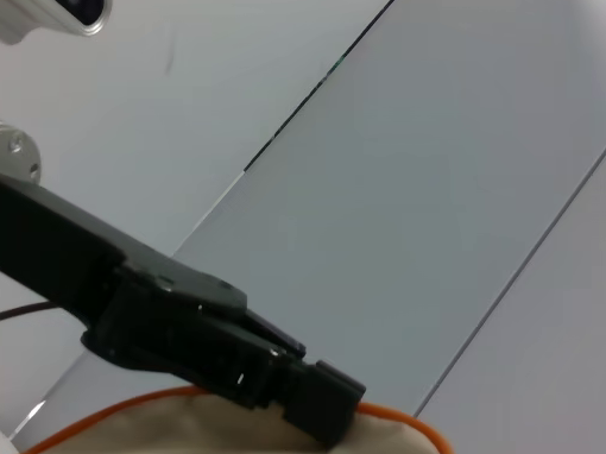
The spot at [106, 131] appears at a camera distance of 31 inches.
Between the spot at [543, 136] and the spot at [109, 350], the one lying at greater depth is the spot at [543, 136].
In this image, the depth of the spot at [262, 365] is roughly 8 inches.
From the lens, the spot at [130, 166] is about 32 inches away.
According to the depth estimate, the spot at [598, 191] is 25 inches from the camera.
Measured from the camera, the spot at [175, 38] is 32 inches away.
